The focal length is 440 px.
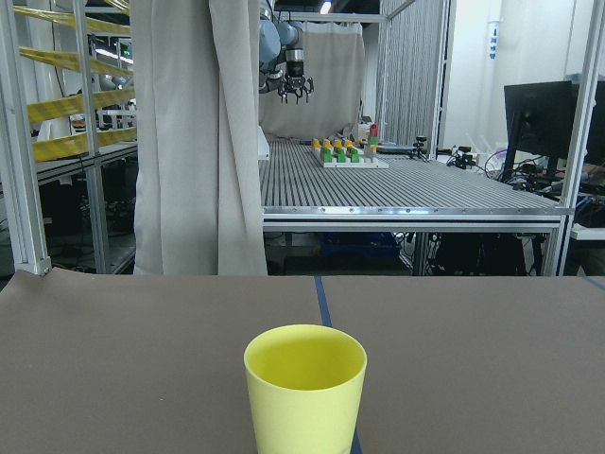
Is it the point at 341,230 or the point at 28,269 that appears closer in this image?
the point at 28,269

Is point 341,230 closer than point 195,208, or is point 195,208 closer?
point 195,208

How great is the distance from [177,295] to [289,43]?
4.842ft

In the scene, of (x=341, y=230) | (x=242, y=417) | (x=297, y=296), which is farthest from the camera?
(x=341, y=230)

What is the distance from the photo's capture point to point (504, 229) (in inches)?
49.98

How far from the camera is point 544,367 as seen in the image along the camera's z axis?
426 mm

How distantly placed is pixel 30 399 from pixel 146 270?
84.3 centimetres

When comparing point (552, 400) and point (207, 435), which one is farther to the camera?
point (552, 400)

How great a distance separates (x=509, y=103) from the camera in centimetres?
221.0

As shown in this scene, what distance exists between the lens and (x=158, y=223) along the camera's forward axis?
3.748ft

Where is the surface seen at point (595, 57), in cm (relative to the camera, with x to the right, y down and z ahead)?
(76.9, -45.4, 114.9)

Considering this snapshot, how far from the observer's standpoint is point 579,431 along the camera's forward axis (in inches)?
13.36

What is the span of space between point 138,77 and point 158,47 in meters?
0.092

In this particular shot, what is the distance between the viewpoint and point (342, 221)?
122.8 centimetres

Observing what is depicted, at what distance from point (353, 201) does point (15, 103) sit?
900 mm

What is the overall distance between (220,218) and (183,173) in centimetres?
14.6

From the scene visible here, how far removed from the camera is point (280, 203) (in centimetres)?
126.8

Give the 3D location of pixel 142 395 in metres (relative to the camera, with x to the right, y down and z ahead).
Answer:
(-0.137, 0.142, 0.375)

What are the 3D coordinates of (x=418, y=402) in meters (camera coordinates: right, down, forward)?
(0.098, 0.147, 0.374)

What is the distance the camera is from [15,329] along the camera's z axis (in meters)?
0.478

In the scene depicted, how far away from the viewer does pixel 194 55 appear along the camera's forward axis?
3.490 feet

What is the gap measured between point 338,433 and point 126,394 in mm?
208

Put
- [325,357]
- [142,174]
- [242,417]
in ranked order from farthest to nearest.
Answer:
1. [142,174]
2. [242,417]
3. [325,357]
